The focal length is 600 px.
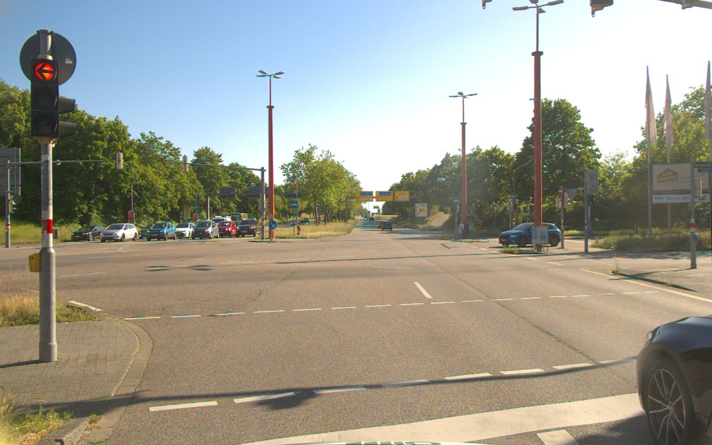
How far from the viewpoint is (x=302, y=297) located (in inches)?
476

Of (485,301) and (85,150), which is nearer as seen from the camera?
(485,301)

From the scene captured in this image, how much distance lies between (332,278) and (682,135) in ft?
183

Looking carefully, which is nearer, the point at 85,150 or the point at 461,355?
the point at 461,355

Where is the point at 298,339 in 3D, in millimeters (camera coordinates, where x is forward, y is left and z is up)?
(7945, 843, -1527)

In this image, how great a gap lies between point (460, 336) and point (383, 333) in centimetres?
109

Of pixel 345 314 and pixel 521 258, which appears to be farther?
pixel 521 258

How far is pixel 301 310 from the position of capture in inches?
418

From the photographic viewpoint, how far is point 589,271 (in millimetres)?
18681

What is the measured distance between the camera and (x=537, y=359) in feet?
22.0

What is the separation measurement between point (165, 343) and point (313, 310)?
3.46 m

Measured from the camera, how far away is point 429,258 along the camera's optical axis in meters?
24.7

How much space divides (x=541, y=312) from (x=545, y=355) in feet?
12.3

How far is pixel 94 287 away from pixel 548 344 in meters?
10.6

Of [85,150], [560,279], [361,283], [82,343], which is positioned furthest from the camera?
[85,150]

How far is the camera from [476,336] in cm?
822

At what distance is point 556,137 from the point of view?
64.5 meters

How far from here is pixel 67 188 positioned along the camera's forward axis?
219ft

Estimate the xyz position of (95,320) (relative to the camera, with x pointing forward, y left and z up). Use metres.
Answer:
(9.45, 4.20, -1.53)

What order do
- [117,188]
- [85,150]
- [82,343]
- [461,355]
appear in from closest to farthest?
[461,355] → [82,343] → [85,150] → [117,188]

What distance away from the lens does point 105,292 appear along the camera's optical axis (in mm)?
12898

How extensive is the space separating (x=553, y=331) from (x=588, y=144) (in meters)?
60.6

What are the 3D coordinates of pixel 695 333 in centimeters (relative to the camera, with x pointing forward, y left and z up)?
(380, -212, -70)
